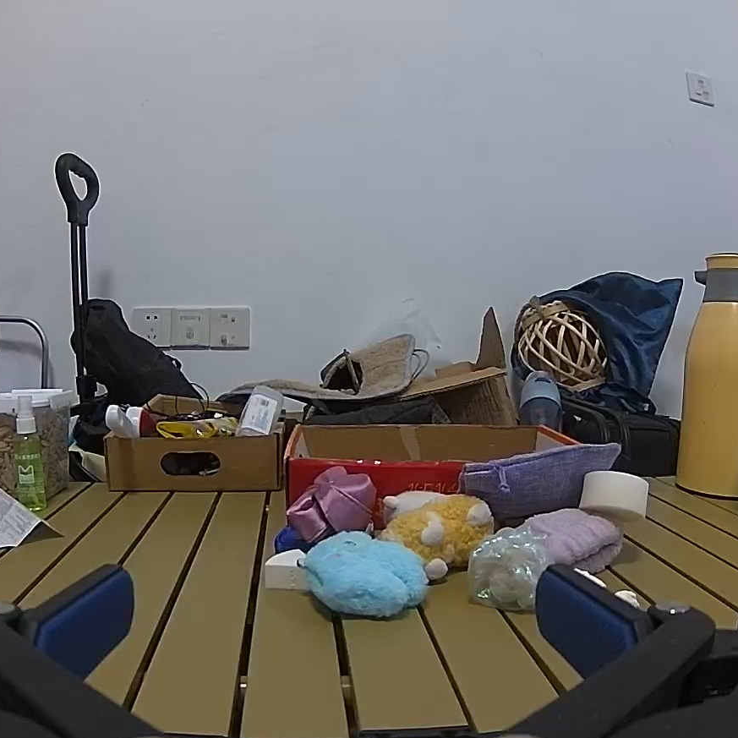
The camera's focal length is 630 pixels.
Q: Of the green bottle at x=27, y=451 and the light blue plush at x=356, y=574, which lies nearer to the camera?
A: The light blue plush
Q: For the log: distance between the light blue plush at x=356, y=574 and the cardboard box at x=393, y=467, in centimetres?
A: About 20.1 centimetres
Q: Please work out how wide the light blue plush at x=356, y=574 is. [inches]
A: About 3.3 inches
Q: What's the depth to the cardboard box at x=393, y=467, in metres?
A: About 0.597 metres
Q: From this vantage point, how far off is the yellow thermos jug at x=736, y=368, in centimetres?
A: About 66.6 centimetres
